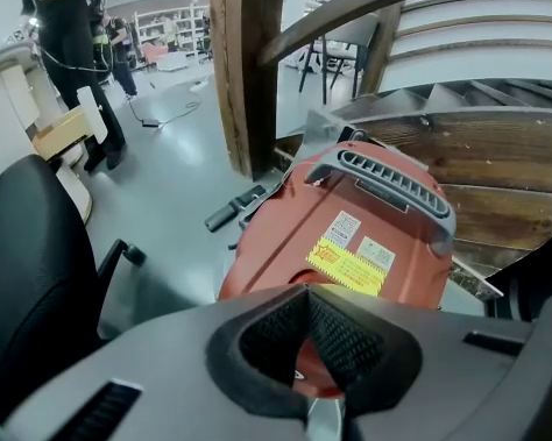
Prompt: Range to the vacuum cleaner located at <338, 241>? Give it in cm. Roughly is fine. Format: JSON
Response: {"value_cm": 14}

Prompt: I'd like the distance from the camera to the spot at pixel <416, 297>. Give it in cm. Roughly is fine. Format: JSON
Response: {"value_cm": 11}

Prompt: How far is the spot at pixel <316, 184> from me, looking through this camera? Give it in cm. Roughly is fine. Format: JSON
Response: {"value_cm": 17}

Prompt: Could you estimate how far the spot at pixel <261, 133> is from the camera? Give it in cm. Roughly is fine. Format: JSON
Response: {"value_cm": 62}

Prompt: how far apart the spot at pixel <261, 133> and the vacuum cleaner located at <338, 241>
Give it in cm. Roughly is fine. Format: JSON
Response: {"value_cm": 60}

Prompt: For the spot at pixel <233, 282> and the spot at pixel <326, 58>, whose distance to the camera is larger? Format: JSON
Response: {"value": "spot at pixel <326, 58>"}

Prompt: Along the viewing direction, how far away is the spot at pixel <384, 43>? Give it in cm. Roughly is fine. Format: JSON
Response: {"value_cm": 86}

